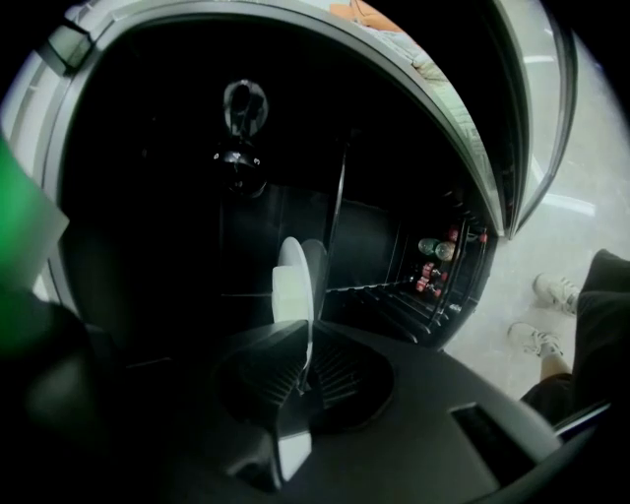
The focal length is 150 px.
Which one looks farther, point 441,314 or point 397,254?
point 397,254

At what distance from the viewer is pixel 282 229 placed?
1.194 ft

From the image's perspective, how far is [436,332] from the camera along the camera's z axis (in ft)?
1.00

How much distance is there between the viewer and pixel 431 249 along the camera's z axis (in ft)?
1.45

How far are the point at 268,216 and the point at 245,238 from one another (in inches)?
3.08

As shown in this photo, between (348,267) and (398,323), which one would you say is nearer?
(398,323)

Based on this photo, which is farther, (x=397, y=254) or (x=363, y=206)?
(x=397, y=254)

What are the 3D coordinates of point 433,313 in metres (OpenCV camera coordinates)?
(0.352, 0.185, 0.351)

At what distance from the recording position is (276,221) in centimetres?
35.4

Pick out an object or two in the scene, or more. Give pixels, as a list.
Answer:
- white plate (292, 253)

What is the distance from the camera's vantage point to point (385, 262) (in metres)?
0.52

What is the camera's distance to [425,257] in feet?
1.67

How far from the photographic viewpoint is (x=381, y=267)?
523mm

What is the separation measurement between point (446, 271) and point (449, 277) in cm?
15.8

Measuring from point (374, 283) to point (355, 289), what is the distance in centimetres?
9.0

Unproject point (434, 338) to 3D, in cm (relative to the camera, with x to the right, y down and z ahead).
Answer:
(30.7, 22.3, 28.6)

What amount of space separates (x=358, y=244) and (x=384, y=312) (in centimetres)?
22.2

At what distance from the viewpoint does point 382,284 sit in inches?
21.86
